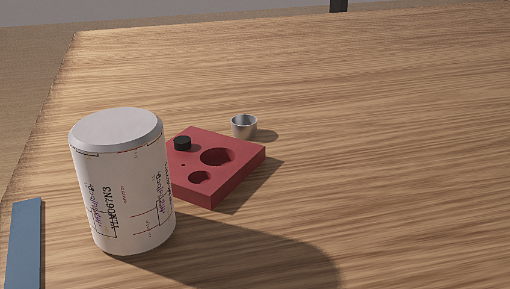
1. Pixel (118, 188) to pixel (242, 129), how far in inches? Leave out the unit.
9.0
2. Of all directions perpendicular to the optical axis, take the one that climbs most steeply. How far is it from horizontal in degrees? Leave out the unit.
60
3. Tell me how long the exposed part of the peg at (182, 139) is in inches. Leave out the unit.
0.4
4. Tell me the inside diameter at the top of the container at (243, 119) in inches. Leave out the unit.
1.2
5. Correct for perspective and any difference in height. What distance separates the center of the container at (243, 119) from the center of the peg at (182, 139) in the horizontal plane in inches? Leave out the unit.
3.6
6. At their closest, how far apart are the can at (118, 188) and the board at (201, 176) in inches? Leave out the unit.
0.8
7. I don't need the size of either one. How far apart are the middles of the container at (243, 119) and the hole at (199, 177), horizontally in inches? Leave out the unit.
5.1
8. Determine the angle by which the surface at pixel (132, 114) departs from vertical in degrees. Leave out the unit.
90
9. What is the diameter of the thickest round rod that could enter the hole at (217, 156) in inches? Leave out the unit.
1.6
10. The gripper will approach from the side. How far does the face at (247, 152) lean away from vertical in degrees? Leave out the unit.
90
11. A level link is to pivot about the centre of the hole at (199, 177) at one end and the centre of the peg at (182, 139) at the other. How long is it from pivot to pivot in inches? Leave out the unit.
2.7
